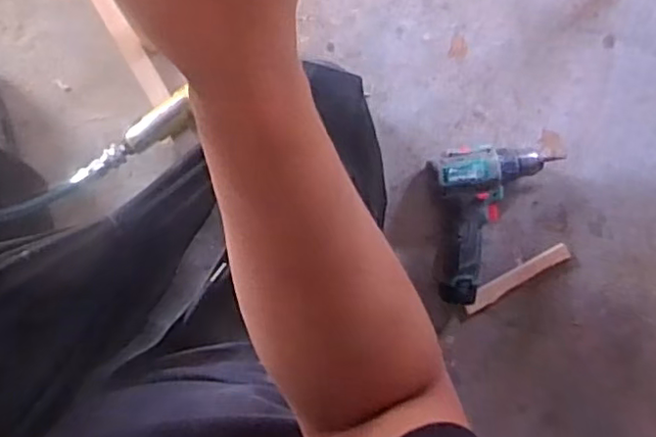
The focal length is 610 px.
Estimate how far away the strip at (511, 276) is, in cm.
87.5
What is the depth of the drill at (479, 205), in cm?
85.6
